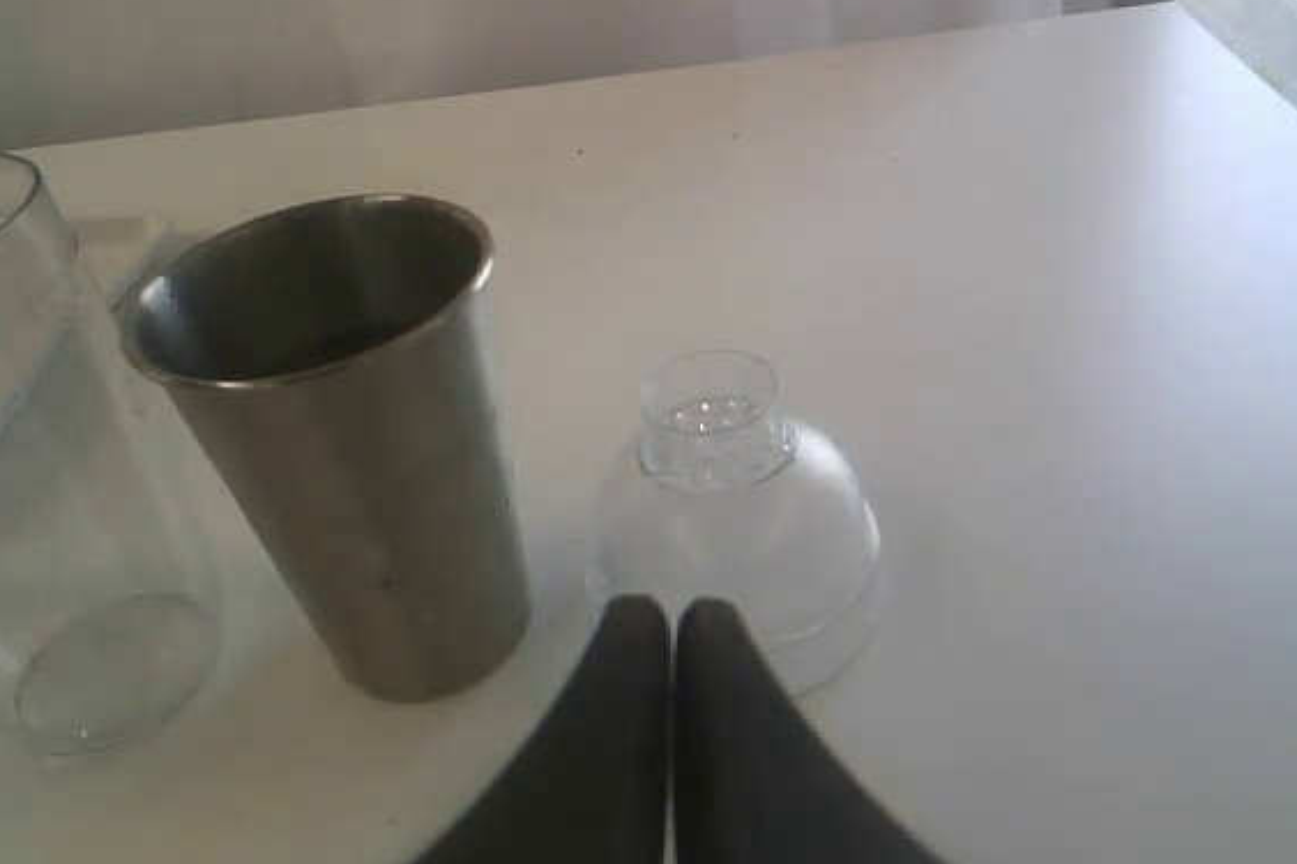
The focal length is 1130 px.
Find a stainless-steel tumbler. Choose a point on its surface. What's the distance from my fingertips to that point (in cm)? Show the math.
Where the fingertips would meet: pixel (671, 729), depth: about 12.0 cm
Stainless-steel tumbler: pixel (314, 339), depth: about 31.9 cm
Ahead = object depth - fingertip depth = 31.9 - 12.0 = 19.9 cm
Right of the fingertips: about -9.7 cm
Down from the fingertips: about -5.3 cm
Total distance = sqrt(ahead^2 + right^2 + down^2) = sqrt(19.9^2 + (-9.7)^2 + (-5.3)^2) = 22.8 cm
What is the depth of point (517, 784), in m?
0.08
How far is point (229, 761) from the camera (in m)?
0.33
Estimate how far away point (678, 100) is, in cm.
69.4
